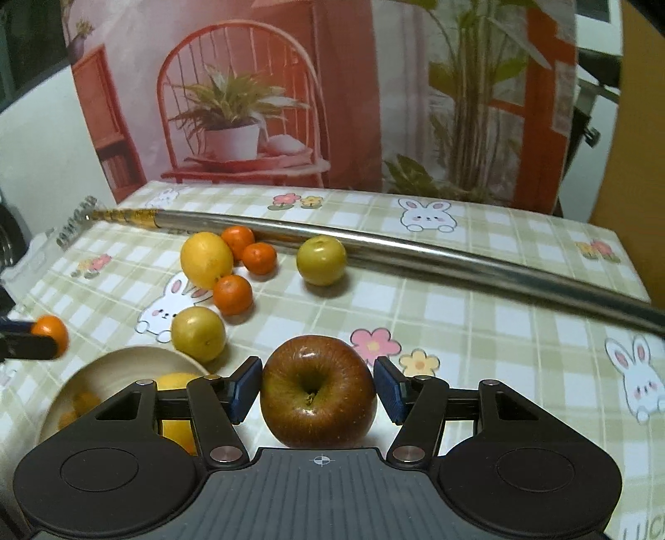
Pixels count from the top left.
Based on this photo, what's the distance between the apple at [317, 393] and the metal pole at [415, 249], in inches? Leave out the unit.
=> 8
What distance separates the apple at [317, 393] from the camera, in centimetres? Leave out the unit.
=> 13
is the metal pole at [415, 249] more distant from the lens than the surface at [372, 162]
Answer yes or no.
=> No
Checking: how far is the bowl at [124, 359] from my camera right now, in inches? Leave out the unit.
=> 9
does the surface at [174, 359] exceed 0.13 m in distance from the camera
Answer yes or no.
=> Yes
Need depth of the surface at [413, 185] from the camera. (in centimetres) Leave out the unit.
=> 60
